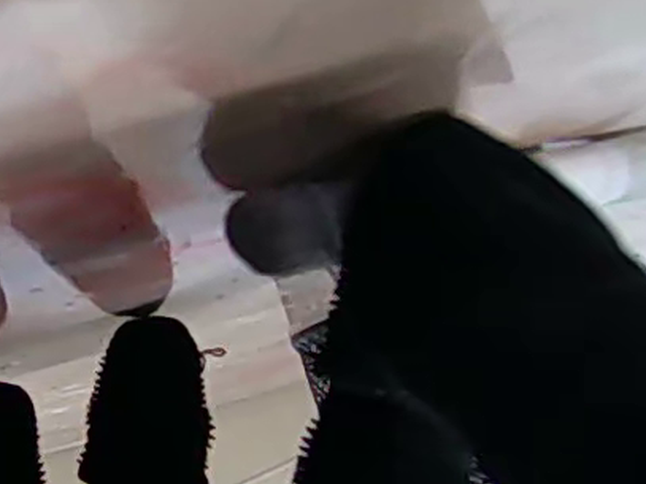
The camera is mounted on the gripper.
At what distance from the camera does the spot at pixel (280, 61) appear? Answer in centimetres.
about 6.5 cm
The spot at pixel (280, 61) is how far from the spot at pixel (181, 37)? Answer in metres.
about 0.011 m
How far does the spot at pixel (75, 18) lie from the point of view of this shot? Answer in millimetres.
about 48 mm
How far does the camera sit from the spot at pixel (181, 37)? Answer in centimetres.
about 5.5 cm
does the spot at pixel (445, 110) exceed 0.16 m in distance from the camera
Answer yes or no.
no
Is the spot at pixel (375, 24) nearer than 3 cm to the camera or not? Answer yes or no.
no
